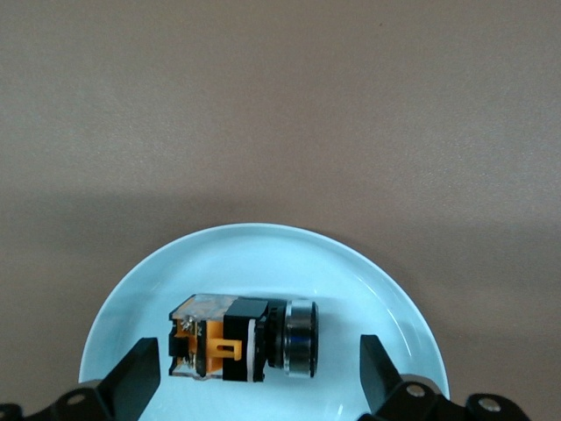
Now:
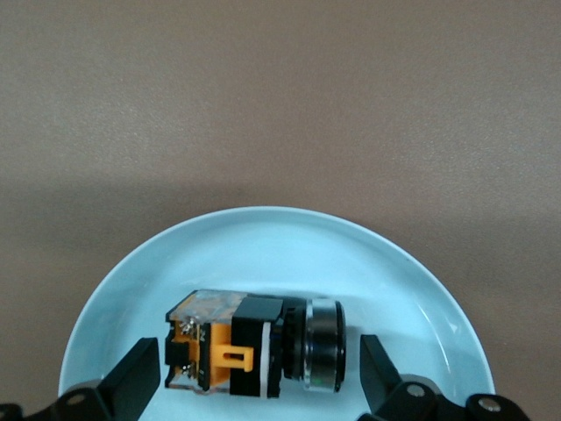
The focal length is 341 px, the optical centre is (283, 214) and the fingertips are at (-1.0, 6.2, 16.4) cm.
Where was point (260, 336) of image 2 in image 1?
[246, 330]
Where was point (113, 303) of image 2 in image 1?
[124, 306]
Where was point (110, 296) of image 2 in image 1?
[121, 301]
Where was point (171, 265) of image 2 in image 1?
[173, 273]
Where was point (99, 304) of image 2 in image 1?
[112, 308]
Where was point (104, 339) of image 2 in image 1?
[117, 338]
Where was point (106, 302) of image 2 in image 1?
[118, 305]
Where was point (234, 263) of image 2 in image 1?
[228, 271]
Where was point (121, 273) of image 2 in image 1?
[130, 281]
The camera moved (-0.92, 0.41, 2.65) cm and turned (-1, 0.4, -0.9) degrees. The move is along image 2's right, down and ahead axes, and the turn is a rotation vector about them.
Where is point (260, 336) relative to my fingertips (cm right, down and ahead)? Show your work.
Match in image 1: (246, 330)
Lens distortion: small
Corrected for the turn = (246, 330) rotated by (1, -0.4, 0.9) degrees = (242, 323)
Disparity in x = 242 − 260 = -18 px
Pixels from centre = 242 − 283 = -41 px
Depth = (focal length × move right − pixels from centre × move ahead) / disparity = (341 × (-0.92) − (-41) × 2.65) / (-18) = (-313.72 − (-108.65)) / (-18) = -205.07 / (-18) = 11.4 cm
Right of the camera = (x − centre x) × depth / focal length = (260 − 283) × 11.4 / 341 = -0.8 cm
Down from the camera = (y − centre y) × depth / focal length = (336 − 214) × 11.4 / 341 = 4.1 cm
Offset = (right, down, depth) − fingertips = (-0.8, 4.1, 11.4) − (-1.0, 6.2, 16.4) = (0.2, -2.1, -5.0) cm
Would the fingertips close on that exact spot? no
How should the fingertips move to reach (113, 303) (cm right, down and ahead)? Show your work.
Match in image 1: (124, 306)
Lens distortion: small
Corrected for the turn = (124, 306) rotated by (1, -0.4, 0.9) degrees = (120, 297)
Disparity in x = 120 − 113 = 7 px, too small to triangulate
Estimated depth ≈ 15.2 cm
Right of the camera = (x − centre x) × depth / focal length = (113 − 283) × 15.2 / 341 = -7.6 cm
Down from the camera = (y − centre y) × depth / focal length = (303 − 214) × 15.2 / 341 = 4.0 cm
Offset = (right, down, depth) − fingertips = (-7.6, 4.0, 15.2) − (-1.0, 6.2, 16.4) = (-6.6, -2.2, -1.2) cm
Would the fingertips close on that exact spot? no
